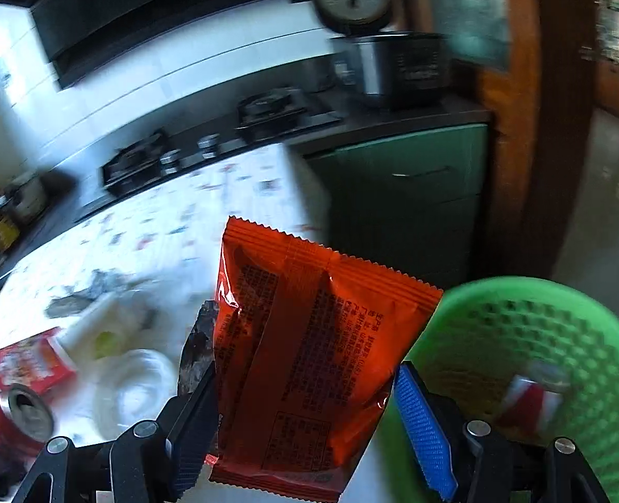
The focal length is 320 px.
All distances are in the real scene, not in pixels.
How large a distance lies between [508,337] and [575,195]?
2.456 feet

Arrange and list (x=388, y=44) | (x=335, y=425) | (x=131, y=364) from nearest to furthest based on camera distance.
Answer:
(x=335, y=425) < (x=131, y=364) < (x=388, y=44)

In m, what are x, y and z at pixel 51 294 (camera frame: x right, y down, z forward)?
(-0.457, 0.061, 0.426)

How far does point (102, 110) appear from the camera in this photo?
92.1 centimetres

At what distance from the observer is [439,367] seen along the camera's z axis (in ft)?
0.982

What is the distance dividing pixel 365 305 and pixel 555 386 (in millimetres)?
297

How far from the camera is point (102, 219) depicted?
1.929ft

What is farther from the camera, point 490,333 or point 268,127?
point 268,127

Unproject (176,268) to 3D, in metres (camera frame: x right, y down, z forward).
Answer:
(-0.166, 0.018, 0.375)

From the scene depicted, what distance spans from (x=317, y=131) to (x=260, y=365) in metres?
0.658

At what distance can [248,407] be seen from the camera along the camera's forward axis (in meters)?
0.099

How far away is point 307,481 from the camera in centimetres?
10.0

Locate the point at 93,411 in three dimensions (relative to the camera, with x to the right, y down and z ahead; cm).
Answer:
(-20.2, 14.2, 21.8)

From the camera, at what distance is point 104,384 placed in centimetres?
24.0

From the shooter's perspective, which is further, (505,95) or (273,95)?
(273,95)

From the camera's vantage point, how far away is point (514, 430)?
10.14 inches

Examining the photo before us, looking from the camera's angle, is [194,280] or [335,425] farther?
[194,280]

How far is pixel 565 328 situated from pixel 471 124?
23.29 inches

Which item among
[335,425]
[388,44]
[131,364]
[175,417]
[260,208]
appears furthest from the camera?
[388,44]

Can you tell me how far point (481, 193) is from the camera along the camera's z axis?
81.6cm

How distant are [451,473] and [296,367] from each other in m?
0.063

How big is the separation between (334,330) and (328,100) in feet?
2.947

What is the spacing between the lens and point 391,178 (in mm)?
729
